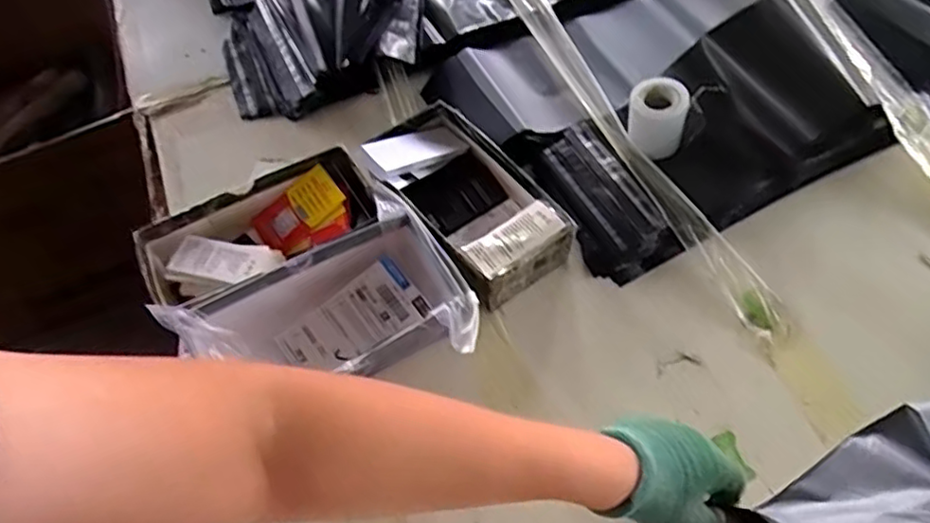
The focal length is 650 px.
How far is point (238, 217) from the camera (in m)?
0.609
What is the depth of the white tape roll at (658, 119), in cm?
66.0
